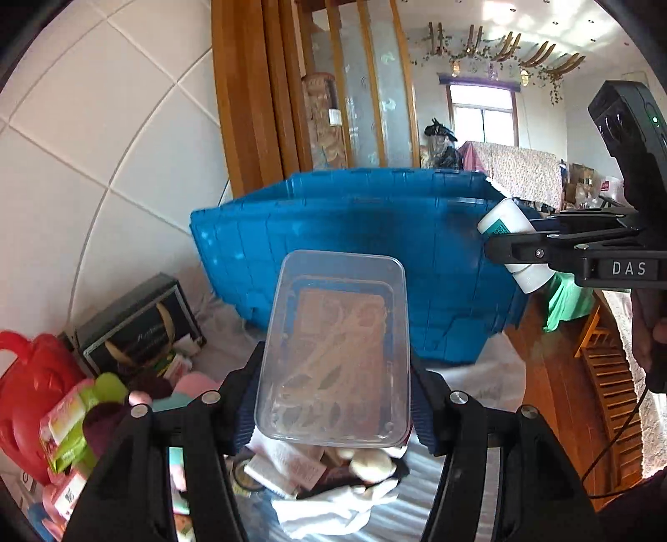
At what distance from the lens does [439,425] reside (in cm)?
6.5

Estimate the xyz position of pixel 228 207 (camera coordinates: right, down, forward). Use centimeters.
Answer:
(-17.1, -12.3, 38.9)

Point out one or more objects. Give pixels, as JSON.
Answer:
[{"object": "clear plastic box", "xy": [337, 345]}]

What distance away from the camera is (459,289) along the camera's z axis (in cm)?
29.9

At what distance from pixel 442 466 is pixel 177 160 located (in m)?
0.985

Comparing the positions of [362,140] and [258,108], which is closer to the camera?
[258,108]

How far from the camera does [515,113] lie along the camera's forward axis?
2.671 meters

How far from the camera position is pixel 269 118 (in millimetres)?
806

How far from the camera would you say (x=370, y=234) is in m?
0.307

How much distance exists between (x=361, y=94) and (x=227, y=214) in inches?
56.91

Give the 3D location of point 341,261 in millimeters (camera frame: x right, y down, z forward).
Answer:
(4, -9, 117)

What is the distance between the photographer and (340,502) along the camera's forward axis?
201mm

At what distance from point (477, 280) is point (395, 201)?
0.463ft

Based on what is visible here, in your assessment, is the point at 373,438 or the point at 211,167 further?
the point at 211,167

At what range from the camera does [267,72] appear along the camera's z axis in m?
0.725

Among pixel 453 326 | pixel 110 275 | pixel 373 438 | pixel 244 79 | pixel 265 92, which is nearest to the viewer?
pixel 373 438

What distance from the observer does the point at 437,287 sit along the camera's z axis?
0.310 meters

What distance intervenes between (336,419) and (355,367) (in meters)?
0.021
